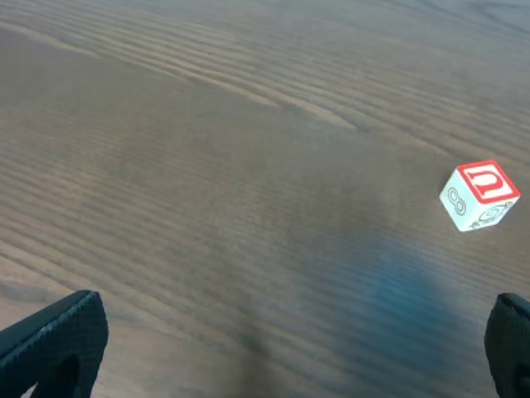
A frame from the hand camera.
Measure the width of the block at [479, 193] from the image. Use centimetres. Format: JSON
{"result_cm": 4.1}
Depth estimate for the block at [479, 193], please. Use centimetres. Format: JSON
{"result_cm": 24.9}
